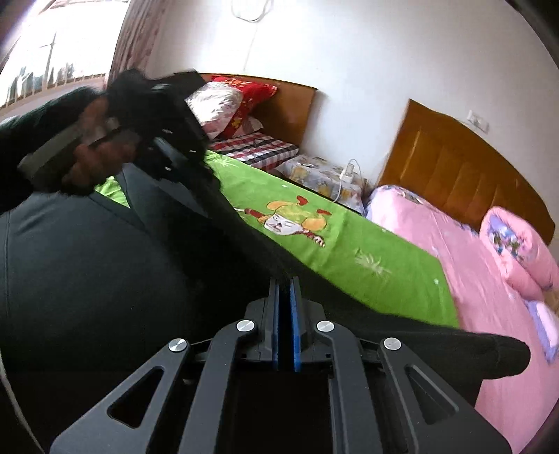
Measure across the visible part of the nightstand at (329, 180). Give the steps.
True span: about 49.7 cm
Edge pixels: (286, 161), (362, 194)
Span in pixels = sqrt((362 - 286)^2 + (194 - 161)^2) = 83 px
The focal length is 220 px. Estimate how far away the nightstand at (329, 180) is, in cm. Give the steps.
Distance = focal length * true span / span in pixels = 220 * 49.7 / 83 = 131.7 cm
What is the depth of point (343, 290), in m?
0.255
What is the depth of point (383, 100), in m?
1.156
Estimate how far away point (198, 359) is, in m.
0.066
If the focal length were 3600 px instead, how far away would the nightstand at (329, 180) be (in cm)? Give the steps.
Distance = focal length * true span / span in pixels = 3600 * 49.7 / 83 = 2155.7 cm
